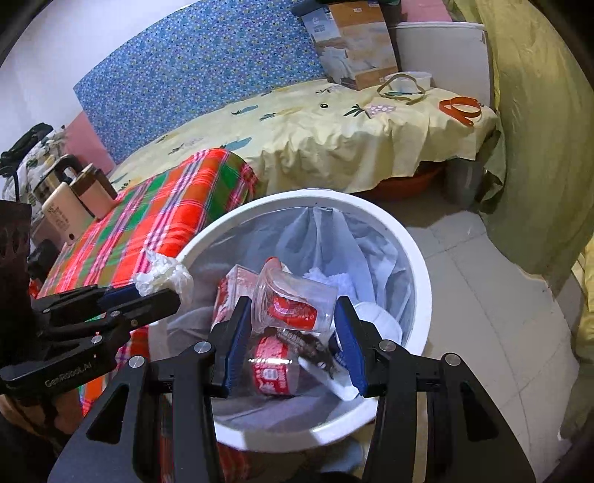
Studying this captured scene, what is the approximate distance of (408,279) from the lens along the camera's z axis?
0.511 ft

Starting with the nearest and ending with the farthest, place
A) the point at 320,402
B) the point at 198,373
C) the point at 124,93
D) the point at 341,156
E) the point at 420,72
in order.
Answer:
the point at 198,373 < the point at 320,402 < the point at 341,156 < the point at 420,72 < the point at 124,93

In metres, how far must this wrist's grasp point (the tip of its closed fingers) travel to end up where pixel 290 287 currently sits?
0.013

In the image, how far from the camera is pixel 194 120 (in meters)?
1.218

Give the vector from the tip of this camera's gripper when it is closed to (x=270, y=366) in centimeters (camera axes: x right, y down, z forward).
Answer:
(-1.8, 6.7, 5.1)

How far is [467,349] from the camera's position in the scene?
1.531ft

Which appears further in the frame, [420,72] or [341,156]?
[420,72]

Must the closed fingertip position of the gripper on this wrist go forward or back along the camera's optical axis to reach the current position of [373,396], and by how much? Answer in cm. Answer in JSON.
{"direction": "back", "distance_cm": 6.7}

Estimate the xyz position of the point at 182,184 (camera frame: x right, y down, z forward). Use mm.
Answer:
(-200, -118, 382)

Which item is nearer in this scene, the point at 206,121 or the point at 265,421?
the point at 265,421

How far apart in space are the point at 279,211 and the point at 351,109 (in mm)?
598

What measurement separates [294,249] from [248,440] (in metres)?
0.210

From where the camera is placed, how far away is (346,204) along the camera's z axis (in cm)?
21.9

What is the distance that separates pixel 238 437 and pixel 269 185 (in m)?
0.578

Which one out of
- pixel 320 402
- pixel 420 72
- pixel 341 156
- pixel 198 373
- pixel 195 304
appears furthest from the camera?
pixel 420 72

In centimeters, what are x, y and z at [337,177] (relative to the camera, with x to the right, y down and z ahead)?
(13.1, -19.2, 60.1)

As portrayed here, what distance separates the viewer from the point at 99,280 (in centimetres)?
25.8

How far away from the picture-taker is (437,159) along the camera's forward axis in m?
0.568

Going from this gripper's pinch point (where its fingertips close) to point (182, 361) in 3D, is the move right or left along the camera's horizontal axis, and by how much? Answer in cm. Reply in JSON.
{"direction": "left", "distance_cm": 3.9}

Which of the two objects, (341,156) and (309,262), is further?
(341,156)

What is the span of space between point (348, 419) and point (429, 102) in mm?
880

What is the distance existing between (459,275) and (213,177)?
2.615 feet

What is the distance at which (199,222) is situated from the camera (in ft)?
1.013

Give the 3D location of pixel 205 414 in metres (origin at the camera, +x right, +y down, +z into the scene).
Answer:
(-0.024, 0.046, 0.048)

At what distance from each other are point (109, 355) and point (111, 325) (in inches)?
0.76

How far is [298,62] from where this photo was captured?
1095 millimetres

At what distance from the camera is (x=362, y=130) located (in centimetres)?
52.6
